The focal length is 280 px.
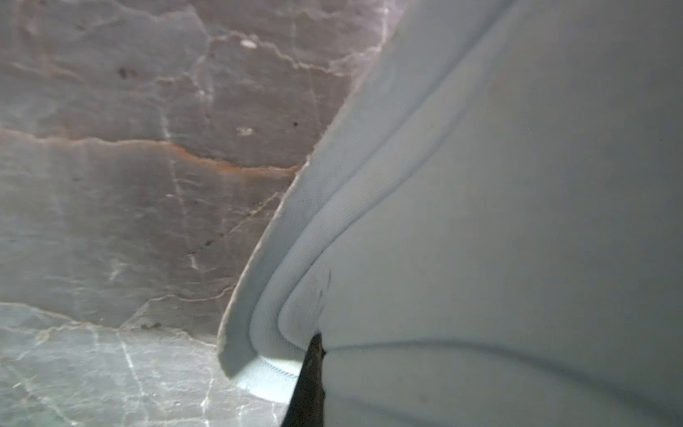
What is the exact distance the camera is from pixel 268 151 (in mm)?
70

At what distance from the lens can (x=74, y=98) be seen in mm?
57

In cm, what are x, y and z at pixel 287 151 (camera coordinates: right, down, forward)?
(-1.4, -1.5, 7.1)

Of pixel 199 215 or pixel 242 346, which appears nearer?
pixel 199 215

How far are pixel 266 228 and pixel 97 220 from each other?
0.139 ft

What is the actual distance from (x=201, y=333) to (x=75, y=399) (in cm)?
4.9

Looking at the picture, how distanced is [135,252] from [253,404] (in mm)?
76

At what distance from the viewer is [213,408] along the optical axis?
0.360ft

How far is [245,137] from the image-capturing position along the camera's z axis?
0.067 m

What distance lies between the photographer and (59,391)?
9.1cm

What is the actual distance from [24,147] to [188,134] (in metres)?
0.035

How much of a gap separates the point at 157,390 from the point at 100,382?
1.8cm

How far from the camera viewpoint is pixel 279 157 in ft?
0.234

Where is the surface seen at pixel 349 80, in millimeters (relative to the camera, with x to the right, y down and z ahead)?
(2, -31, 67)

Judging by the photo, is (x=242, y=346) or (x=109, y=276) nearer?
(x=109, y=276)

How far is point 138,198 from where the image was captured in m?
0.069

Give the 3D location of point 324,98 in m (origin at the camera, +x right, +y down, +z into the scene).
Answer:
(-0.004, -0.027, 0.067)

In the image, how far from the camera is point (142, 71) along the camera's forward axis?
5.7 cm

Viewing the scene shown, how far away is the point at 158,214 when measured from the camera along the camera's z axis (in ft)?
0.235

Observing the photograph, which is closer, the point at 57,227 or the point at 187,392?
the point at 57,227

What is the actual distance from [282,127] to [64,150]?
50mm
